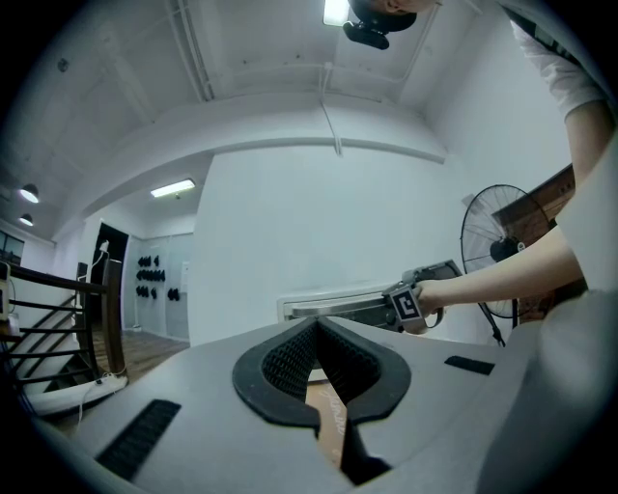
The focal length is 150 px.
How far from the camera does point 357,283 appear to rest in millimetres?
773

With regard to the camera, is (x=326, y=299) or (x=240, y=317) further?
(x=240, y=317)

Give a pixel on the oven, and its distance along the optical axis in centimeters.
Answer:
[333,310], 35.3 centimeters

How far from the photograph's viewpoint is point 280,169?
3.117 feet

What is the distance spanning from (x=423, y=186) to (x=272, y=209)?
4.068 ft

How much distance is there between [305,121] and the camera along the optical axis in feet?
3.559

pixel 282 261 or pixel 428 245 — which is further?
pixel 428 245

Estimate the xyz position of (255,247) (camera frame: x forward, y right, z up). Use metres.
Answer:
(0.789, -0.320, -0.015)

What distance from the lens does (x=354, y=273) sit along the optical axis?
0.787m

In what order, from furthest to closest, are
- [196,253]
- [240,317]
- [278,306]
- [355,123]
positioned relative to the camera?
[355,123]
[196,253]
[240,317]
[278,306]

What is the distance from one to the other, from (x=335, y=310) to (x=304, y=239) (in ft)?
1.702

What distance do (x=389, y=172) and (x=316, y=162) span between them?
597mm

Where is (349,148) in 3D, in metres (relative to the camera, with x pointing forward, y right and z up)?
(1.064, 0.306, 0.807)

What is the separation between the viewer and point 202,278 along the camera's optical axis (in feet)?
2.343

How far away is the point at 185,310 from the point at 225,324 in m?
2.529

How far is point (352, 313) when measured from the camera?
0.357 metres

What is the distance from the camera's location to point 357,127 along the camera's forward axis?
109.7cm

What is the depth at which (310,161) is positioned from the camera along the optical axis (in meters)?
0.988
